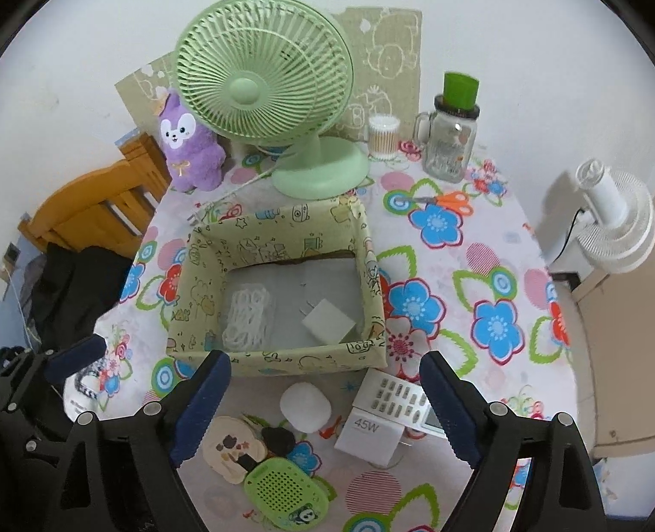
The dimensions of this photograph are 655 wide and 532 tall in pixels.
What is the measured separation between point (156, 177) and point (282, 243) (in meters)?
0.441

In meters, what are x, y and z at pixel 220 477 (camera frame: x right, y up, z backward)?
(-0.125, -0.243, -0.214)

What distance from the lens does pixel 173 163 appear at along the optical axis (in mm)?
420

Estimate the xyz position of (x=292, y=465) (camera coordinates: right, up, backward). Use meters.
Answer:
(-0.036, -0.205, -0.214)

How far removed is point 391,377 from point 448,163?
1.104 ft

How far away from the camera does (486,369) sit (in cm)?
24.7

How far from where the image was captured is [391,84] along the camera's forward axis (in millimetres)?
394

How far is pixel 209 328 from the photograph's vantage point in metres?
0.270

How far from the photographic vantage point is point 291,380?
27.3 centimetres

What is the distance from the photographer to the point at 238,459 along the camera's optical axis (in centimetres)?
21.9

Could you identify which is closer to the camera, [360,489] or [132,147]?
[360,489]

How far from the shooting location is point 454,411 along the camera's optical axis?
0.238ft

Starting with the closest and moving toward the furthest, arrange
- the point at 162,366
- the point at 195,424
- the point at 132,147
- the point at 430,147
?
the point at 195,424 → the point at 162,366 → the point at 430,147 → the point at 132,147

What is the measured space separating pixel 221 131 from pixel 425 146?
328 millimetres

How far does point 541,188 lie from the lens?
0.544 m

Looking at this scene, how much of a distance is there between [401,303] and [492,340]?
4.98 inches

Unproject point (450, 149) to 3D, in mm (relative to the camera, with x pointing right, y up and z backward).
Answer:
(192, 186, -354)

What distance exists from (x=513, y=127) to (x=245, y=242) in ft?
1.976

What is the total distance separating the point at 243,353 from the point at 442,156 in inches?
15.56

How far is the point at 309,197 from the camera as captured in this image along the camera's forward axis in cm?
42.2

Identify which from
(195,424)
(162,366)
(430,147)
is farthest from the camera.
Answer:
(430,147)

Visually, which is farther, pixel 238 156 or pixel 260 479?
pixel 238 156

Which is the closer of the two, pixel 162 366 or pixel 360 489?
pixel 360 489
